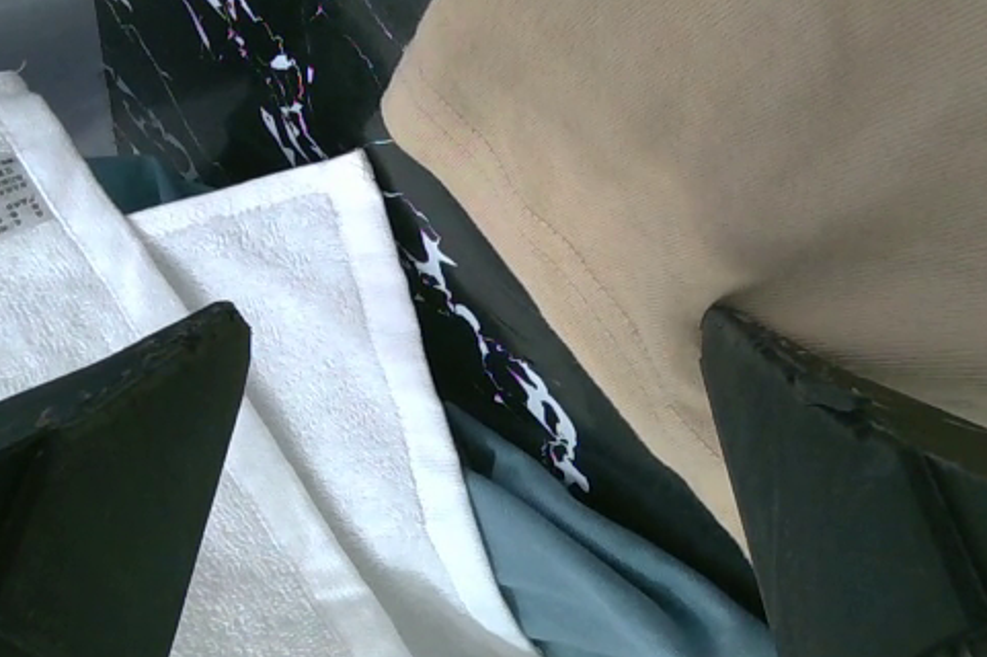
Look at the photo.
fingertips → the blue-grey garment at pixel (626, 621): 0.10 m
the tan cloth at pixel (776, 42) left/right from fingers: 0.04 m right
axial distance tip to the tan cloth at pixel (776, 42): 0.01 m
